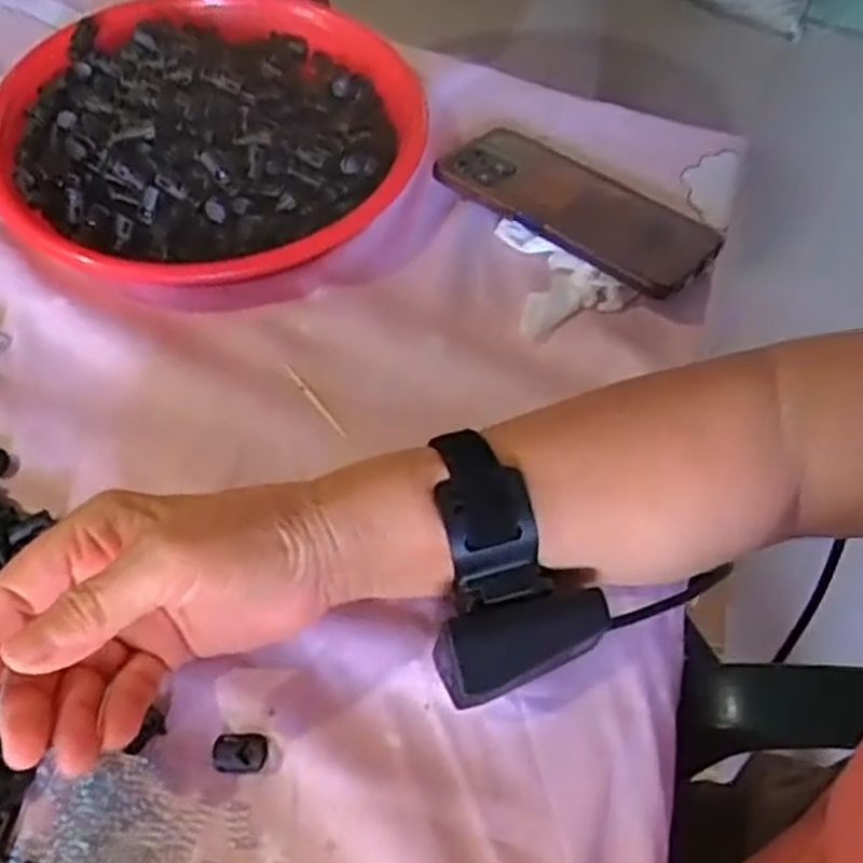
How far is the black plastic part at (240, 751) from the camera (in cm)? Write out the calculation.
Opposite edges: (211, 753), (268, 753)
Actual size across the view ~ 2.3 cm
Size in pixels = 268 - 211 = 57 px
Focal length ~ 830 px
Depth = focal length * actual size / size in pixels = 830 * 2.3 / 57 = 33.5 cm
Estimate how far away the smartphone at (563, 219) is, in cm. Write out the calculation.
Opposite edges: (452, 151), (701, 272)
Actual size across the view ~ 16.3 cm
Size in pixels = sqrt((701 - 452)**2 + (272 - 151)**2) = 277 px
Depth = focal length * actual size / size in pixels = 830 * 16.3 / 277 = 48.8 cm
